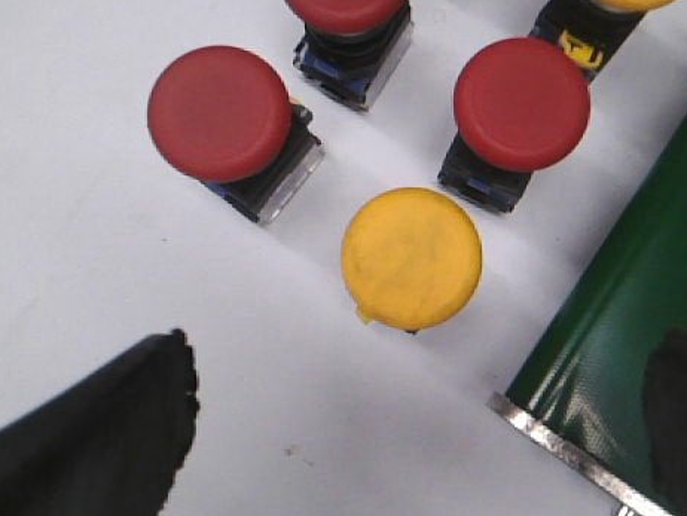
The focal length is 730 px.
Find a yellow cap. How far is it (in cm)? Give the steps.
Position in the image: (411, 243)
Endpoints: (411, 188), (411, 330)
Apparent size = 330 - 188 = 142 px
True size ≈ 3.8 cm
Depth = focal length * true size / apparent size = 730 * 3.8 / 142 = 19.5 cm
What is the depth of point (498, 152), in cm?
19.8
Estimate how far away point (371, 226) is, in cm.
19.4
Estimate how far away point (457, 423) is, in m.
0.259
